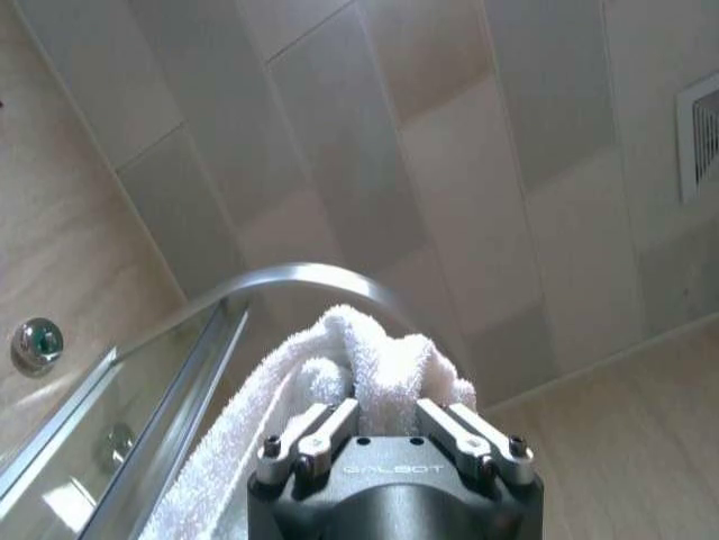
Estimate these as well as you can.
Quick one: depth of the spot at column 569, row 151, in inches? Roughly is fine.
The spot at column 569, row 151 has a depth from the camera of 43 inches.
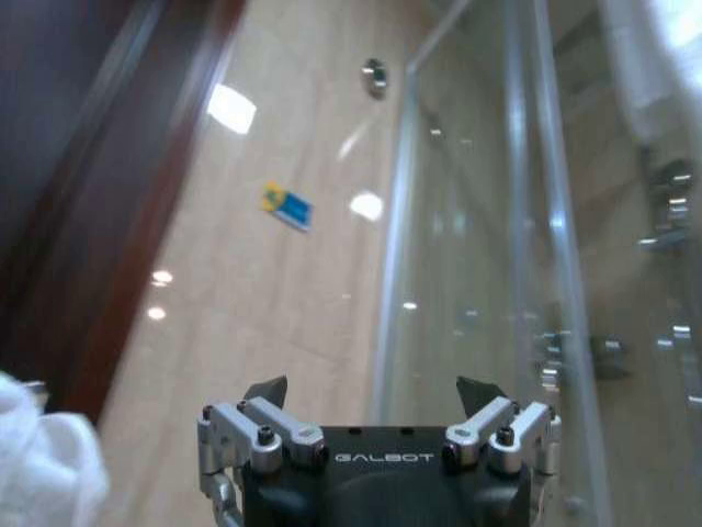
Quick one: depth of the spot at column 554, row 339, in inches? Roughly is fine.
The spot at column 554, row 339 has a depth from the camera of 22 inches.
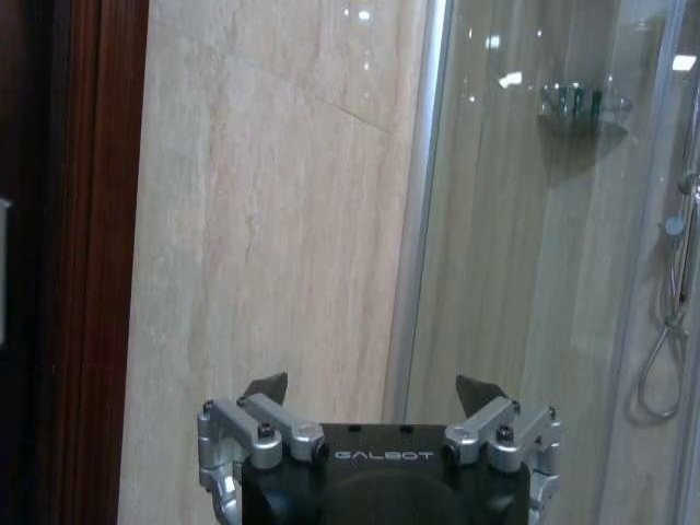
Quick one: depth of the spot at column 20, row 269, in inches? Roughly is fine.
The spot at column 20, row 269 has a depth from the camera of 18 inches.
